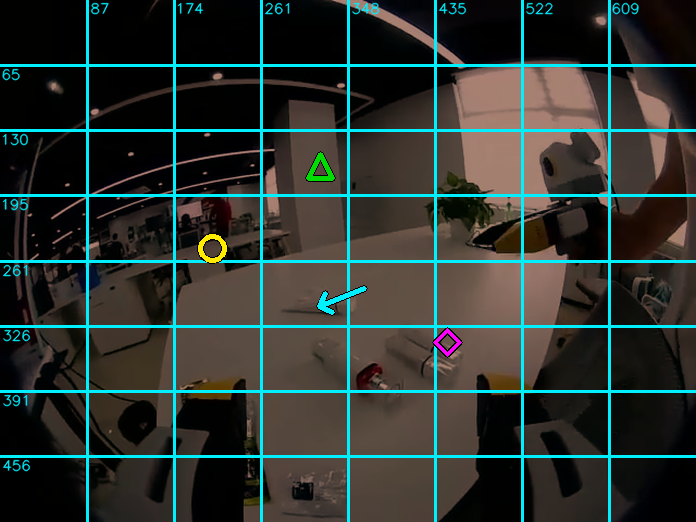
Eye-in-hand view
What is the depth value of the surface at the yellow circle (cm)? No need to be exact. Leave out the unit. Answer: 219
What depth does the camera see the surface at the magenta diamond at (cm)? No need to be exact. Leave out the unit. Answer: 37
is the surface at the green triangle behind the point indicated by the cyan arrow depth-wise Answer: yes
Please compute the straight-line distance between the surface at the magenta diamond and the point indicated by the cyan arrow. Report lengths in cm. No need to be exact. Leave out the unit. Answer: 30
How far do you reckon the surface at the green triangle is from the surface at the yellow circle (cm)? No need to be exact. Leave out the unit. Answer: 170
